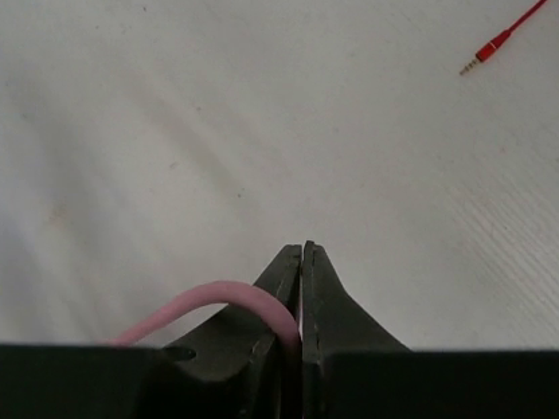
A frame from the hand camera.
**What's the distance to the surface at (x=493, y=190) from the camera position?**
313 mm

**I'm wondering how far the surface at (x=239, y=168) is from the surface at (x=49, y=238).**
165 mm

**What depth would a depth sensor at the camera report for the surface at (x=18, y=169)?**
436 mm

**At what distance from the camera does the surface at (x=414, y=161) appear?**
331 mm

